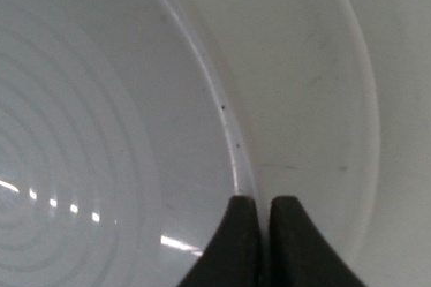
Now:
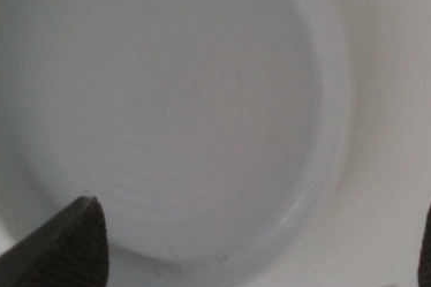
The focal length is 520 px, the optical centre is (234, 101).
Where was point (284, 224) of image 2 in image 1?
hidden
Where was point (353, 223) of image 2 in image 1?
[417, 229]
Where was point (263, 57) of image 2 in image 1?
[254, 25]
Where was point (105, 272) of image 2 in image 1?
on the gripper
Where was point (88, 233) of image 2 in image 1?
on the gripper
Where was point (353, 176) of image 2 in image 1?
[407, 168]
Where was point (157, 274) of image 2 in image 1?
out of view
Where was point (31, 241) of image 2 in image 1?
on the gripper
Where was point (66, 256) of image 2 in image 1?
on the gripper
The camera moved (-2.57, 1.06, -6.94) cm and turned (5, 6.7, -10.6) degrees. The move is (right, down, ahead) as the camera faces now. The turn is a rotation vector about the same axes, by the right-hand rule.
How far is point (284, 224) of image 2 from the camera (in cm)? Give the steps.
Match in image 1: hidden, so can't triangulate
Depth by eye ≈ 25.5 cm
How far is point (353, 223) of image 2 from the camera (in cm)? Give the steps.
Match in image 1: (417, 229)
Lens distortion: small
With the camera's turn undone = (417, 229) rotated by (-5, -6.7, 10.6) degrees = (325, 299)
Disparity in y = 299 − 223 = 76 px
Pixels from centre = 299 − 101 = 198 px
Depth = (focal length × move down − pixels from centre × move ahead) / disparity = (520 × 1.06 − 198 × (-6.94)) / 76 = (551.2 − (-1374.12)) / 76 = 1925.32 / 76 = 25.3 cm
